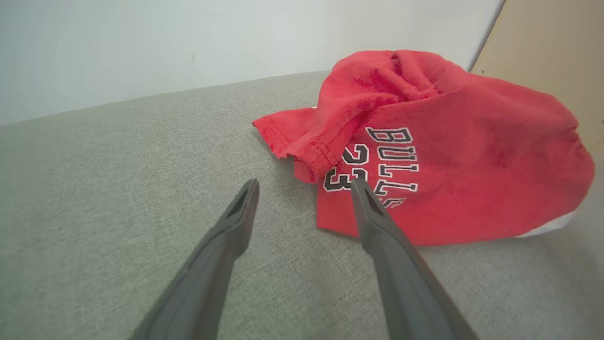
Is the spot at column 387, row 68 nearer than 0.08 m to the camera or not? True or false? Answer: False
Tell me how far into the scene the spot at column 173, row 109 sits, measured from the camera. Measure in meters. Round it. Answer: Roughly 0.26 m
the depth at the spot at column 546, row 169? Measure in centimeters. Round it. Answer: Roughly 15 cm
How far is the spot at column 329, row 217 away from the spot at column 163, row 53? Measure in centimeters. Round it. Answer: Roughly 45 cm
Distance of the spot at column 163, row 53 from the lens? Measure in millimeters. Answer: Roughly 408 mm
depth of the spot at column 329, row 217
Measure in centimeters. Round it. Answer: Roughly 16 cm
